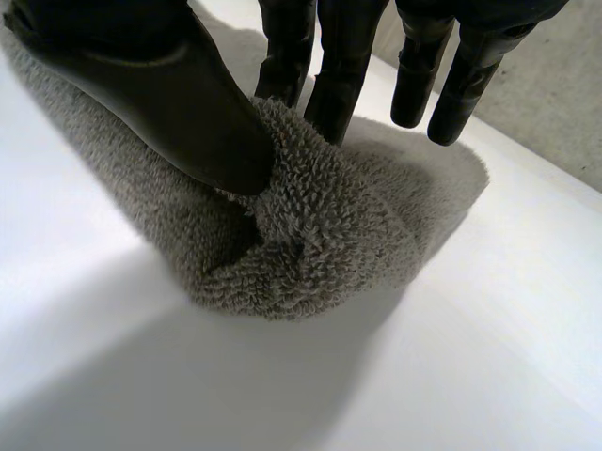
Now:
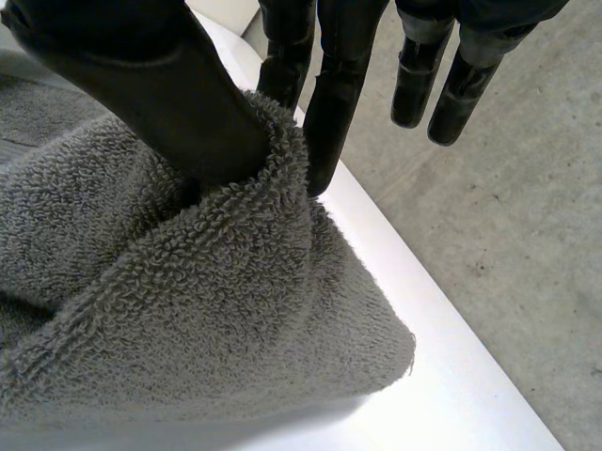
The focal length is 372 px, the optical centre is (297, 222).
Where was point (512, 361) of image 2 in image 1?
[556, 150]
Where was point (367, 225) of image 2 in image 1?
[379, 72]
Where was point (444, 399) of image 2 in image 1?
[508, 180]
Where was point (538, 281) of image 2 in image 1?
[564, 60]
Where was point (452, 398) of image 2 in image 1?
[515, 179]
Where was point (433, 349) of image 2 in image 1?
[482, 149]
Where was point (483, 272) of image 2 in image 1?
[505, 77]
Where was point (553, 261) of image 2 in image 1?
[576, 32]
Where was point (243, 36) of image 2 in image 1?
out of view
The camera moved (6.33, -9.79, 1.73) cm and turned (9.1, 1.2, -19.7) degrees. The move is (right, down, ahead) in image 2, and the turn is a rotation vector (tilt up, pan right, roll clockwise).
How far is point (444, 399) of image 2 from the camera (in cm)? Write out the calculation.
Match in image 1: (508, 180)
Lens distortion: small
Without the rotation = (508, 180) rotated by (-9.1, -1.2, 19.7) degrees = (492, 310)
Shift in y = 310 − 399 = -89 px
Pixels from centre = 310 − 222 = 88 px
Depth = (focal length × move down − pixels from centre × move ahead) ÷ shift = (372 × (-9.79) − 88 × 1.73) ÷ (-89) = (-3641.88 − 152.24) ÷ (-89) = -3794.12 ÷ (-89) = 42.6 cm
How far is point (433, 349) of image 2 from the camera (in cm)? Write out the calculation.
Match in image 1: (482, 149)
Lens distortion: small
Without the rotation = (482, 149) rotated by (-9.1, -1.2, 19.7) degrees = (475, 272)
Shift in y = 272 − 349 = -77 px
Pixels from centre = 272 − 222 = 50 px
Depth = (focal length × move down − pixels from centre × move ahead) ÷ shift = (372 × (-9.79) − 50 × 1.73) ÷ (-77) = (-3641.88 − 86.5) ÷ (-77) = -3728.38 ÷ (-77) = 48.4 cm
